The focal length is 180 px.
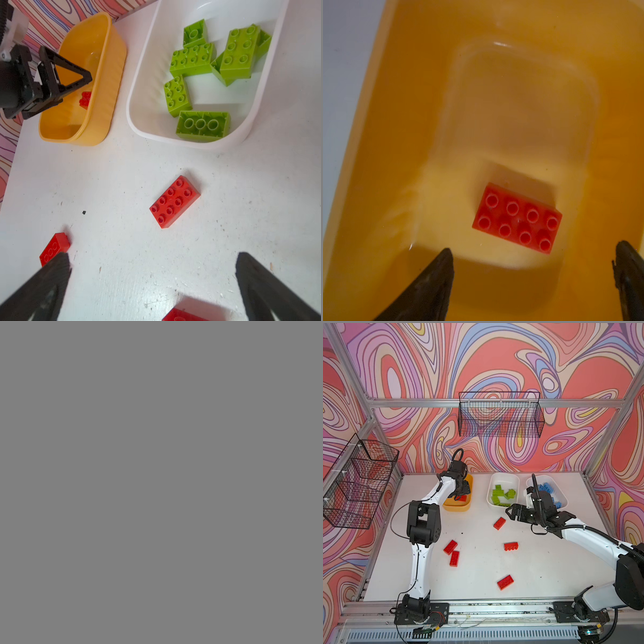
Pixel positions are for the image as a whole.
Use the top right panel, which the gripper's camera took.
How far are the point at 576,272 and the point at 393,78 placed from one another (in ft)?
0.586

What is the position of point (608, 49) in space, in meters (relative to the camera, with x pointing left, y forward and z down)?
(-0.087, 0.110, -0.073)

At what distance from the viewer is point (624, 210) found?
10.1 cm

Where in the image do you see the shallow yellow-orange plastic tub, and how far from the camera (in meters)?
(372, 144), 0.109 meters

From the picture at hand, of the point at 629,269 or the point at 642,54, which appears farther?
the point at 642,54

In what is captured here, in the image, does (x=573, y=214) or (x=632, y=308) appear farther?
(x=573, y=214)

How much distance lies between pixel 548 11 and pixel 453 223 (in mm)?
164

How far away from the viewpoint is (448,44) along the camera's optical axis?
0.459 ft

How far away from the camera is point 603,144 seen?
0.439 feet

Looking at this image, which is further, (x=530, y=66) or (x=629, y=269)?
(x=530, y=66)

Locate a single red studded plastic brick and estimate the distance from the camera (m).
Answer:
(517, 218), 0.137 m

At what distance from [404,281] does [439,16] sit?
184mm

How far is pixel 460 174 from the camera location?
0.161 metres

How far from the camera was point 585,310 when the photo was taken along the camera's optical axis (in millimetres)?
116

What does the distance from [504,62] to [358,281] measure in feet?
0.569

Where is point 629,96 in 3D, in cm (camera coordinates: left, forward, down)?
(-10.5, 11.1, -4.4)

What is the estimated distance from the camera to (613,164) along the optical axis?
0.120 m

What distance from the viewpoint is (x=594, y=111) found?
141 mm

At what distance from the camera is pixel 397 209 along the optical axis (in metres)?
0.145
